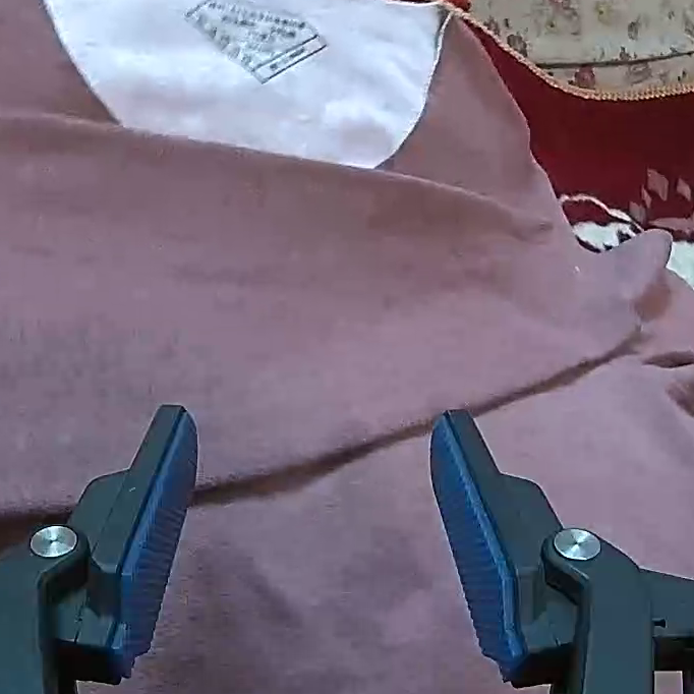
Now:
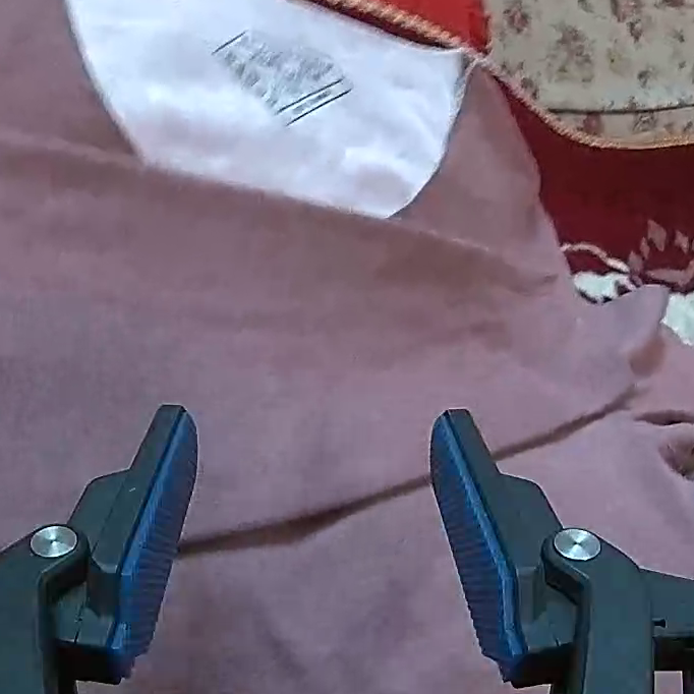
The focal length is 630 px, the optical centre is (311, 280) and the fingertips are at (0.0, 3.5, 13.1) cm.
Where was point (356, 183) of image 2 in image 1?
[339, 136]
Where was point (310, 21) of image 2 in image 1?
out of view
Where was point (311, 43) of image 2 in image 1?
[283, 2]
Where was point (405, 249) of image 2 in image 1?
[394, 199]
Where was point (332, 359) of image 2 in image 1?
[323, 309]
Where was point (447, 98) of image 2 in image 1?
[426, 49]
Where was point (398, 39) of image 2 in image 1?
out of view
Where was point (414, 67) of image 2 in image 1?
[391, 21]
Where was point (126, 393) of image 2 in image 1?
[113, 350]
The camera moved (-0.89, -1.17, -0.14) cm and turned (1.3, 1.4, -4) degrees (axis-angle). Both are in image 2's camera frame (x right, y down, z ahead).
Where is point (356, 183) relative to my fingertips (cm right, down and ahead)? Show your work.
In image 1: (339, 136)
Lens distortion: too large to triangulate
Estimated depth: about 23.7 cm
Right of the camera = (x - centre x) * depth / focal length = (356 - 311) * 23.7 / 630 = 1.7 cm
Down from the camera = (y - centre y) * depth / focal length = (183 - 280) * 23.7 / 630 = -3.6 cm
Offset = (right, down, depth) - fingertips = (1.7, -3.6, 23.7) - (0.0, 3.5, 13.1) = (1.7, -7.1, 10.6) cm
Is that point where the fingertips would close? no
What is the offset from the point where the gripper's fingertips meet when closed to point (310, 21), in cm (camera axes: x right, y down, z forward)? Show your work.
In image 1: out of view, so can't triangulate
Estimated depth: about 23.5 cm
Right of the camera: about 0.0 cm
Down from the camera: about -10.2 cm
Offset = (right, down, depth) - fingertips = (0.0, -10.2, 23.5) - (0.0, 3.5, 13.1) = (0.0, -13.7, 10.4) cm
Is that point where the fingertips would close? no
